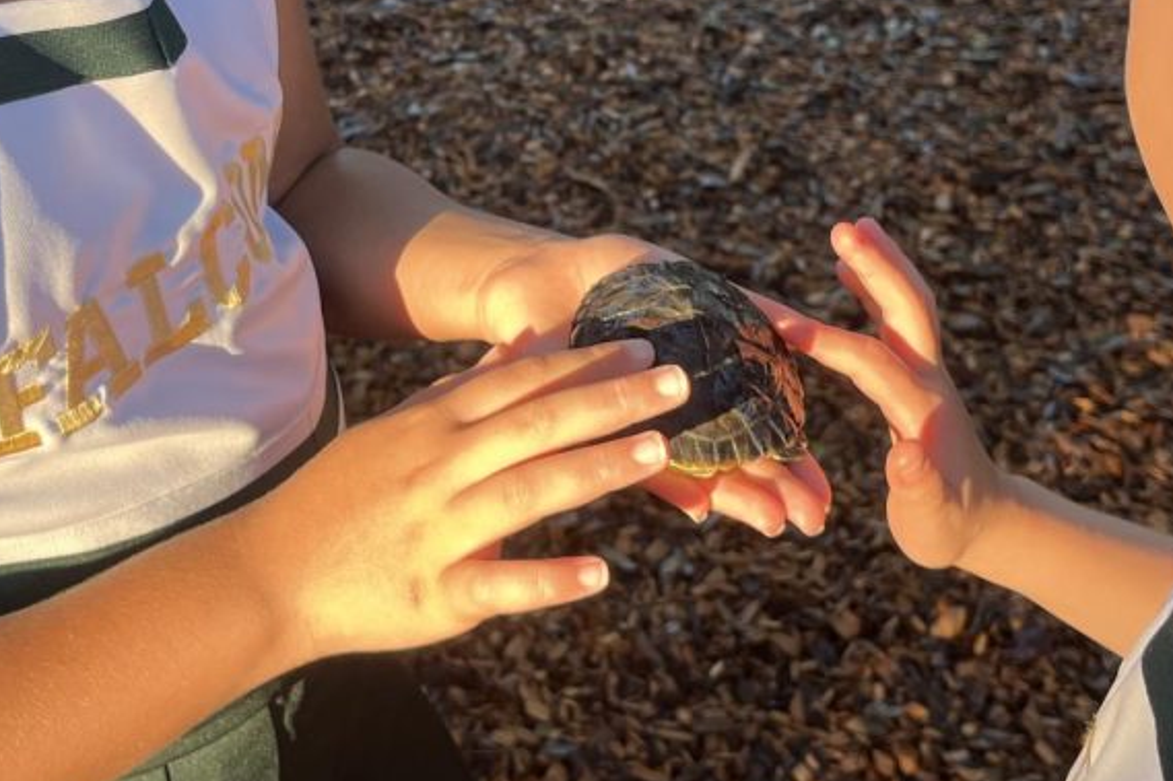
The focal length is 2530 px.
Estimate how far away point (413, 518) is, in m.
0.604
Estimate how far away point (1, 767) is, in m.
0.609
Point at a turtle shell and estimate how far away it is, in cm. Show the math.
Position in the image: (708, 355)
Edges: (621, 266), (792, 458)
Size in the image = sqrt((792 - 621)^2 + (458 - 266)^2) = 257 px
Physical size: about 7.7 cm
Distance = focal length * physical size / size in the image = 2530 * 7.7 / 257 = 75.8 cm
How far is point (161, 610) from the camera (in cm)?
61.9
